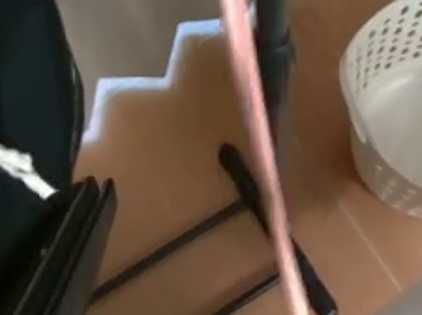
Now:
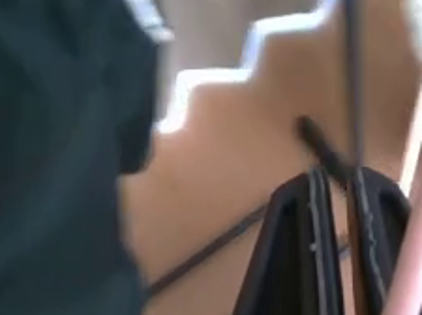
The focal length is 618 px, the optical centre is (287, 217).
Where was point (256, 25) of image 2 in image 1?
[179, 29]
